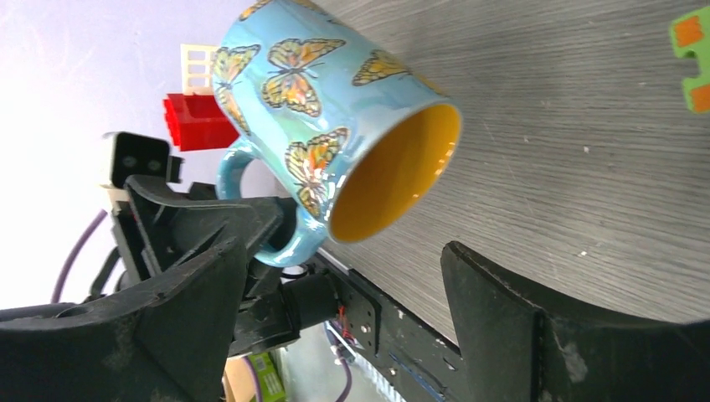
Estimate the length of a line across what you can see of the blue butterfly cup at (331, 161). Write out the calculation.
Physical span ≈ 12.2 cm
Edges: (213, 79), (404, 212)
Apparent span = √((404 − 213)² + (212 − 79)²) = 233 px
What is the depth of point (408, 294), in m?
0.348
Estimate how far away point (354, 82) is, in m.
0.147
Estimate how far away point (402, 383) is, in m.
0.380
